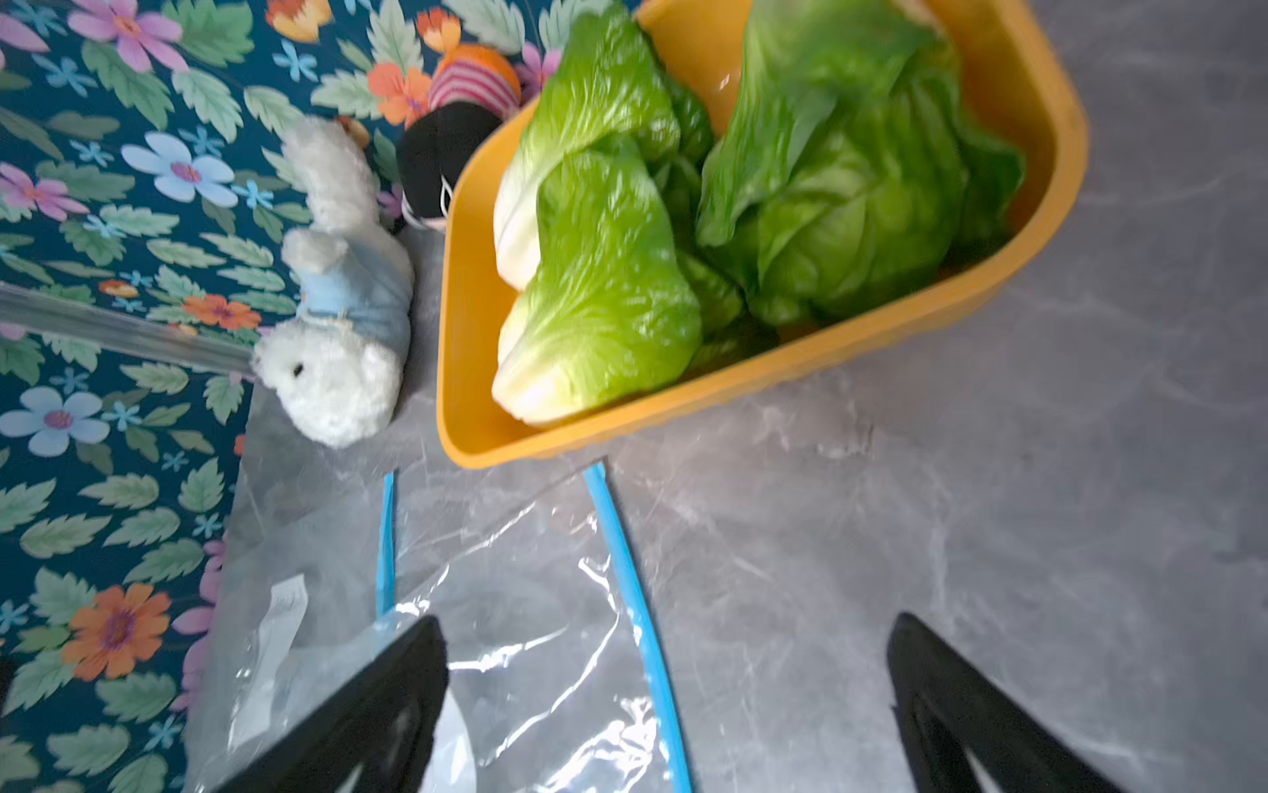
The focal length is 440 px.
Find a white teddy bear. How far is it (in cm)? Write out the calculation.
Location: (327, 359)
Edges: (318, 441), (359, 150)
Apparent size = √((359 - 318)² + (441 - 150)²) = 294 px
Actual size ≈ 27.6 cm
Distance = focal length × actual size / apparent size = 440 × 27.6 / 294 = 41.3 cm
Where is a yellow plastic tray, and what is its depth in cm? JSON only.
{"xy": [702, 34], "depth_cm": 26.9}
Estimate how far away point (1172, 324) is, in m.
0.17
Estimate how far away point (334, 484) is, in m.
0.53
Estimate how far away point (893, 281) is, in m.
0.19
